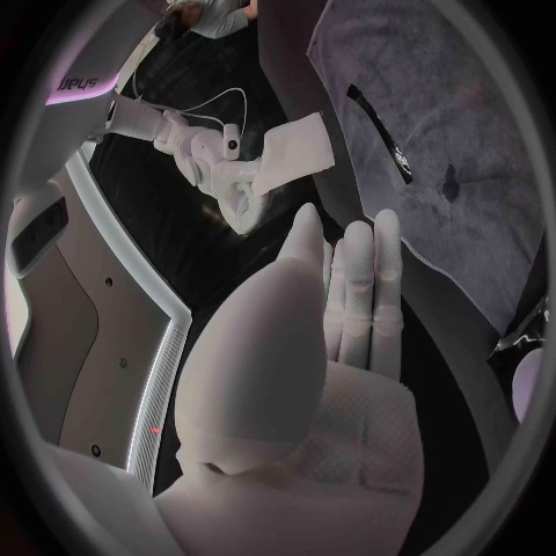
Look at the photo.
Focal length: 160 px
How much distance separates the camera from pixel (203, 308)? ~154.0 centimetres
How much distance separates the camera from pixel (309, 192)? ~115.7 centimetres
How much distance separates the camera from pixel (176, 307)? ~145.8 centimetres
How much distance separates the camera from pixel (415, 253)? ~17.6 centimetres
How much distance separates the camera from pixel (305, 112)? ~34.5 centimetres
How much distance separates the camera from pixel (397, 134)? ~12.1 centimetres
